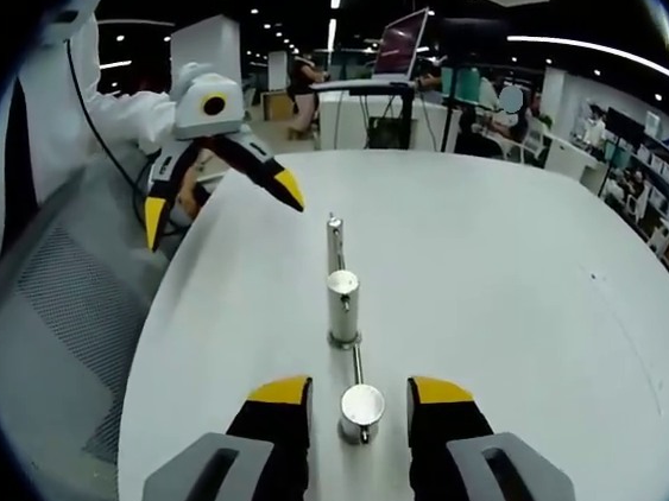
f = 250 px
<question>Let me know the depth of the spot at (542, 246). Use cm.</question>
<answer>I'd estimate 28.4 cm.</answer>
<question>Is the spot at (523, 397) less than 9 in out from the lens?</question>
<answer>yep</answer>
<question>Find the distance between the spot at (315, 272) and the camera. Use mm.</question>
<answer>The spot at (315, 272) sits about 251 mm away.</answer>
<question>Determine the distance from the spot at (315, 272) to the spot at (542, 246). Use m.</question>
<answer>I'd say 0.327 m.</answer>
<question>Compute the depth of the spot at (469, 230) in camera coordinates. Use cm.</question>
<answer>The depth is 30.8 cm.</answer>
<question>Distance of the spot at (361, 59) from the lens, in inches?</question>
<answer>It's about 148.8 in away.</answer>
